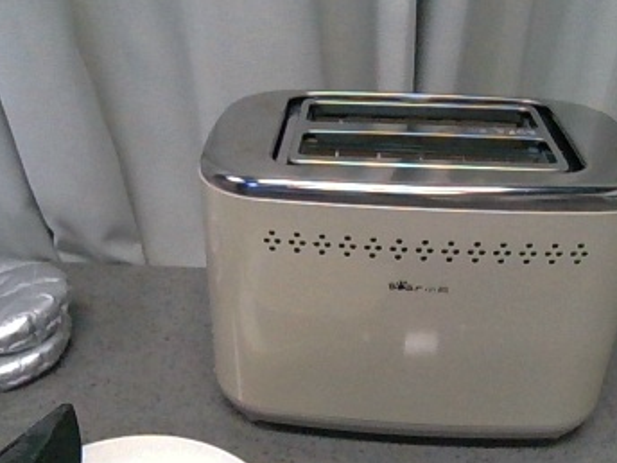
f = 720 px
the camera and the spot at pixel (x=113, y=327) less than 1 m apart?
yes
the camera and the spot at pixel (x=67, y=87) less than 0.3 m apart?
no
the camera and the spot at pixel (x=248, y=460) less than 1 m apart?
yes
the camera and the spot at pixel (x=153, y=216) less than 0.4 m apart?
no
the camera and the spot at pixel (x=130, y=239) less than 1 m apart?
yes
